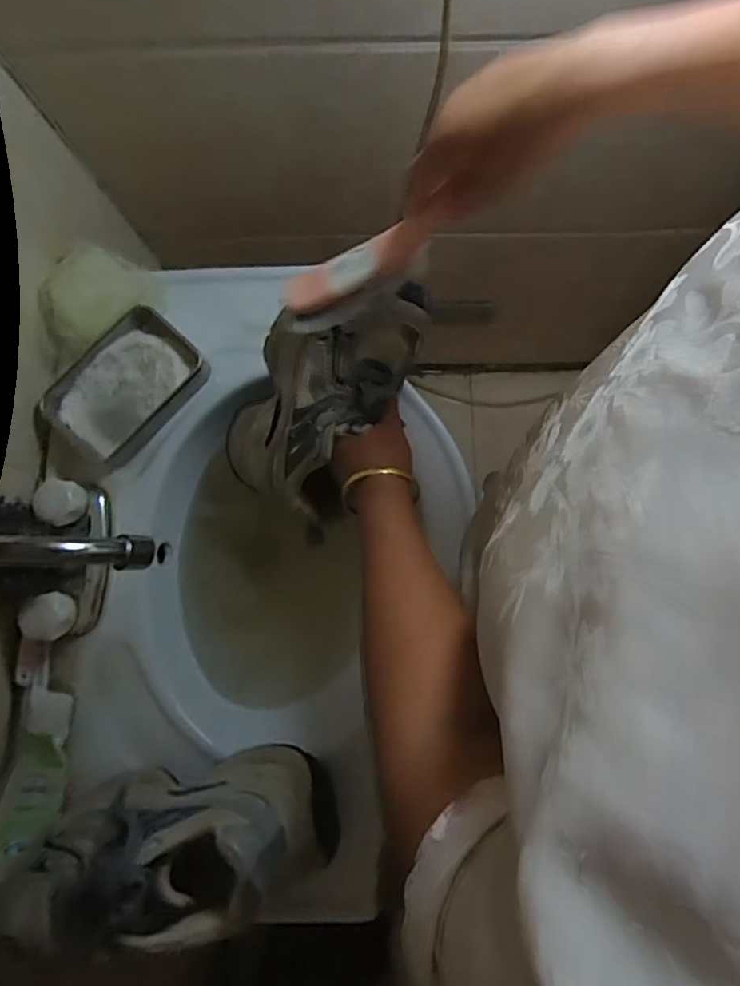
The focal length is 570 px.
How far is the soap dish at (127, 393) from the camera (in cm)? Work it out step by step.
Opposite edges: (68, 446), (181, 334)
Real span: about 15.9 cm
Span in pixels = sqrt((181 - 68)^2 + (446 - 334)^2) = 159 px
Distance from the camera = focal length * real span / span in pixels = 570 * 15.9 / 159 = 57.0 cm
